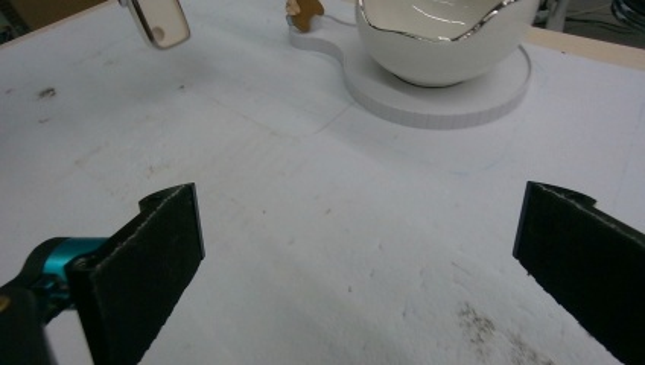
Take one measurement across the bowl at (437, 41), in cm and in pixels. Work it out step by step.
Physical span: about 11.3 cm
Edge pixels: (362, 43), (519, 43)
Apparent span = 519 - 362 = 157 px
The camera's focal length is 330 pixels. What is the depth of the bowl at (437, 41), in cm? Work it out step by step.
Distance = focal length * physical span / apparent span = 330 * 11.3 / 157 = 23.8 cm
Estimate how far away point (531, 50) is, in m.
0.326
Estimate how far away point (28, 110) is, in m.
0.342
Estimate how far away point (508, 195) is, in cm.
21.9
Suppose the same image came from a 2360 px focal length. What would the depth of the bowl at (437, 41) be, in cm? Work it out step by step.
Distance = focal length * physical span / apparent span = 2360 * 11.3 / 157 = 169.9 cm
